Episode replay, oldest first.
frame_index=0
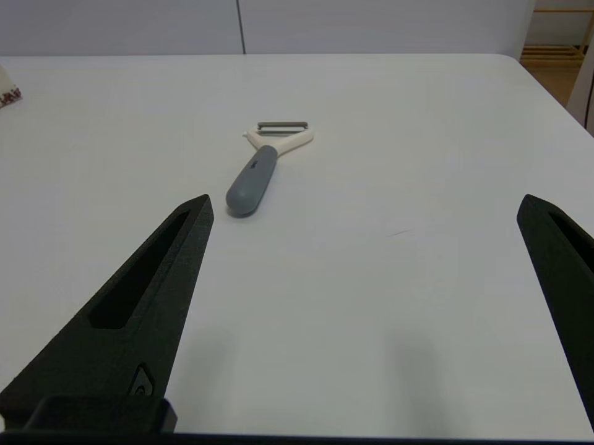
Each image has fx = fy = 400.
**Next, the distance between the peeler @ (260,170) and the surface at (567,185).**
Around 0.248 m.

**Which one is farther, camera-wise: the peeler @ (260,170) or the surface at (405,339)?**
The peeler @ (260,170).

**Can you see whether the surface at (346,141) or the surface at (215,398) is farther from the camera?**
The farther one is the surface at (346,141).

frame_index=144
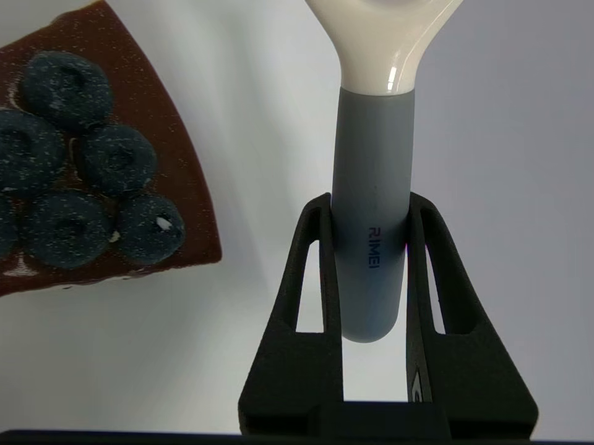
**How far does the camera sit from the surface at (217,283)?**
About 0.190 m.

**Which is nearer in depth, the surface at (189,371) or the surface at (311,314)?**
The surface at (189,371) is in front.

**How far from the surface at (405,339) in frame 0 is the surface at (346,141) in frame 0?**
About 0.227 m apart.

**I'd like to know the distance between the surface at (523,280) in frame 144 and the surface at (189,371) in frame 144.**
I'd say 0.190 m.

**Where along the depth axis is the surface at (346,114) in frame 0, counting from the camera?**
Somewhere near 0.434 m.

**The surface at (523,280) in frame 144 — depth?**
0.227 m, roughly.

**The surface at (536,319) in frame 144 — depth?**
It's 0.227 m away.

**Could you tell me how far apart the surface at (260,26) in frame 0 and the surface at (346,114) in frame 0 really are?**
About 0.256 m.

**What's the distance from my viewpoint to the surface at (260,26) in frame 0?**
Close to 0.592 m.

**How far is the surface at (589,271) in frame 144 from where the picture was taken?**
That's 0.201 m.

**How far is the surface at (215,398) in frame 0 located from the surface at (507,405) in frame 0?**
Straight line: 0.135 m.

